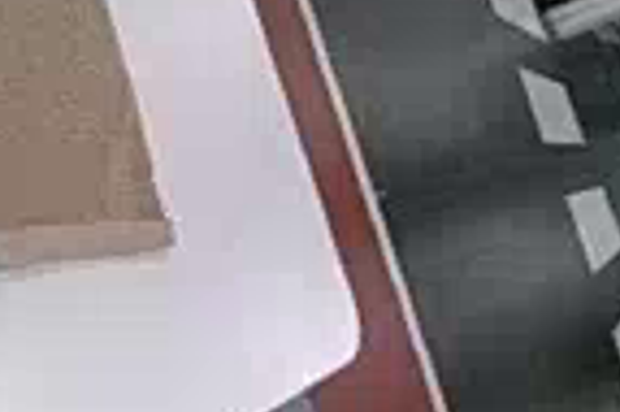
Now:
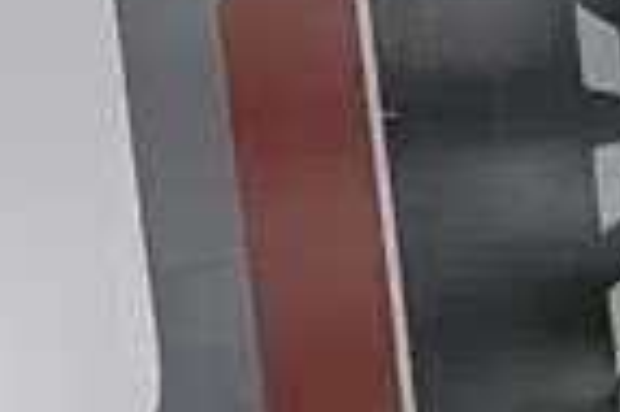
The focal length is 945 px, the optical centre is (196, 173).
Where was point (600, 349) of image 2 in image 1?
[618, 389]
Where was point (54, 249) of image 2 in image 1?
[288, 230]
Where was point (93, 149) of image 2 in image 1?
[290, 172]
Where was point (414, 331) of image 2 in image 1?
[446, 390]
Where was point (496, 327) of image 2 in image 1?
[519, 377]
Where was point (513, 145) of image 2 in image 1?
[494, 206]
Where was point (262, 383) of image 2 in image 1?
out of view
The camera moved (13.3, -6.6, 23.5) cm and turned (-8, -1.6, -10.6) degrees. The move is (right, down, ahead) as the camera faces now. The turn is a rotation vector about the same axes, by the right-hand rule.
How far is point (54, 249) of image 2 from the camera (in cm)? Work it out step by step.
In image 1: (288, 230)
Lens distortion: small
With the camera's turn undone = (288, 230) rotated by (8, 1.6, 10.6) degrees = (315, 117)
Parallax in x = 315 - 54 = 261 px
Pixels from centre = 315 - 196 = 119 px
Depth = (focal length * move right - pixels from centre * move ahead) / parallax = (945 * 13.3 - 119 * 23.5) / 261 = (12568.5 - 2796.5) / 261 = 9772 / 261 = 37.4 cm
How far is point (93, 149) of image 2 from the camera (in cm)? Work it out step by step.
In image 1: (290, 172)
Lens distortion: small
With the camera's turn undone = (290, 172) rotated by (8, 1.6, 10.6) degrees = (328, 60)
Parallax in x = 328 - 93 = 235 px
Pixels from centre = 328 - 196 = 132 px
Depth = (focal length * move right - pixels from centre * move ahead) / parallax = (945 * 13.3 - 132 * 23.5) / 235 = (12568.5 - 3102) / 235 = 9466.5 / 235 = 40.3 cm
